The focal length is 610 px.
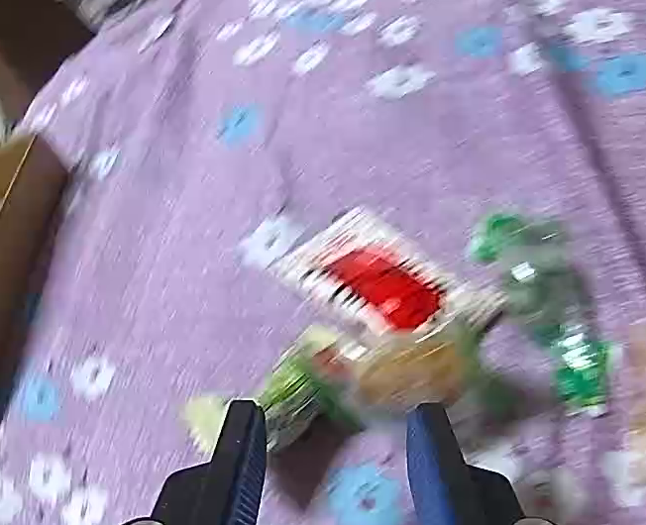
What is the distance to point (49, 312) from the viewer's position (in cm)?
27.4

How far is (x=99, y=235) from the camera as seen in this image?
0.924 ft

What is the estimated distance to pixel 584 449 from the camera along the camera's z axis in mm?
135

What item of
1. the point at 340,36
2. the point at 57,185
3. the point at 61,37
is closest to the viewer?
the point at 340,36

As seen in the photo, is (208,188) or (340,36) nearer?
(208,188)

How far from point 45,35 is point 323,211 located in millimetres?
1328

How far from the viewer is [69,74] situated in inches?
18.31

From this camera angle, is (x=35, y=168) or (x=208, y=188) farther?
(x=35, y=168)

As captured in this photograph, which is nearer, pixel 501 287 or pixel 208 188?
pixel 501 287

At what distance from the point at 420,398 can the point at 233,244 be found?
0.124 m

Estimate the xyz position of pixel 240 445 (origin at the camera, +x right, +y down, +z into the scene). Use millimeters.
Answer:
(-14, 32, 103)

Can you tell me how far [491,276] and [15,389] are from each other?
0.696ft

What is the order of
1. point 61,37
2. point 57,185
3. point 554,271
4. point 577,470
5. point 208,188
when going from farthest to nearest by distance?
point 61,37
point 57,185
point 208,188
point 554,271
point 577,470

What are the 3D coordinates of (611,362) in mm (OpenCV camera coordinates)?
(74, 26, 143)

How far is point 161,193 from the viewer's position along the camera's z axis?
11.40 inches

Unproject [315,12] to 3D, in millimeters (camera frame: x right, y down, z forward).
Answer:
(-5, -148, 340)

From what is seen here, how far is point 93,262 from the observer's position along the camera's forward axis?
27.2cm

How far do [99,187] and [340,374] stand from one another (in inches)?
8.84

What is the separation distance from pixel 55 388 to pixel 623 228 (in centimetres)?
21.7

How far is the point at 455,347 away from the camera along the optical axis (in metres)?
0.143

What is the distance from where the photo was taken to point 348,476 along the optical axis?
6.36 inches

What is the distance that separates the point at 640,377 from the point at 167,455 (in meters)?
0.148

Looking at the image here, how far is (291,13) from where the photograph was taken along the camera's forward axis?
0.350 metres
